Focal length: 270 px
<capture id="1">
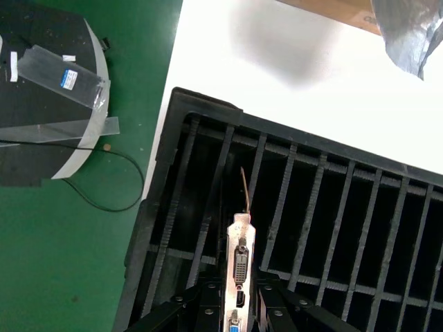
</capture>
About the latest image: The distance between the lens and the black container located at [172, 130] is 0.268 meters.
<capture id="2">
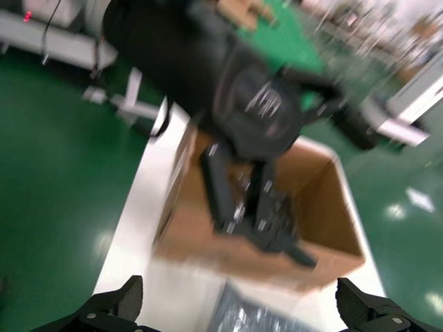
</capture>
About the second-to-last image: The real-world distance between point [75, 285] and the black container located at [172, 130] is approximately 1.063 meters.
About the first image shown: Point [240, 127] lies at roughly 0.281 meters from the camera.
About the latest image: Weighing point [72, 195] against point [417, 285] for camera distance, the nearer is point [72, 195].
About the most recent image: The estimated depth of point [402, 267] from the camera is 1.755 meters.
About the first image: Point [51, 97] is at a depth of 0.785 meters.
